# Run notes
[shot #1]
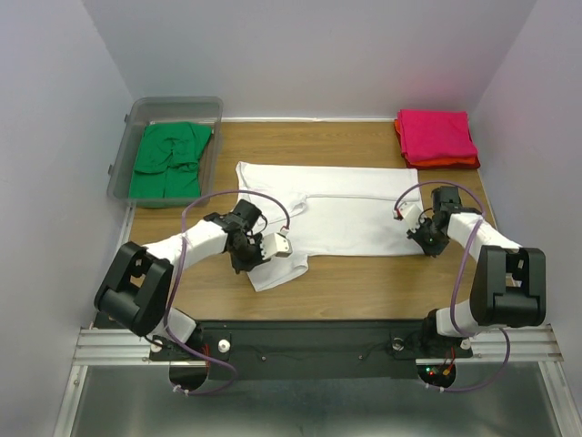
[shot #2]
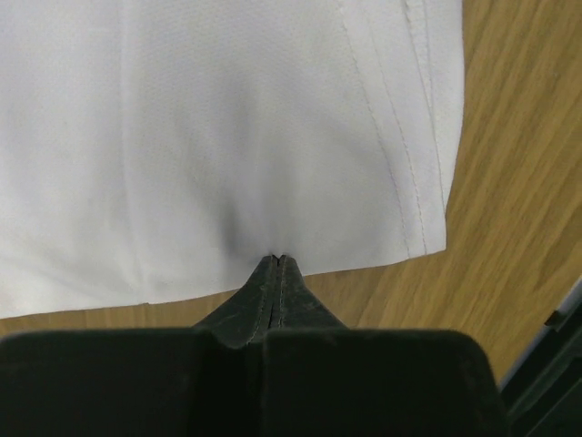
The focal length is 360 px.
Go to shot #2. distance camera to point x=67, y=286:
15.0 cm
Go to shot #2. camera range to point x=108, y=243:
13.9 cm
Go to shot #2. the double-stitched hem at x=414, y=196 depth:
13.4 cm
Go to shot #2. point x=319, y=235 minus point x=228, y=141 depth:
2.0 cm
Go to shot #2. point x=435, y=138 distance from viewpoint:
12.2 cm
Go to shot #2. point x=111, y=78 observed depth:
10.9 cm
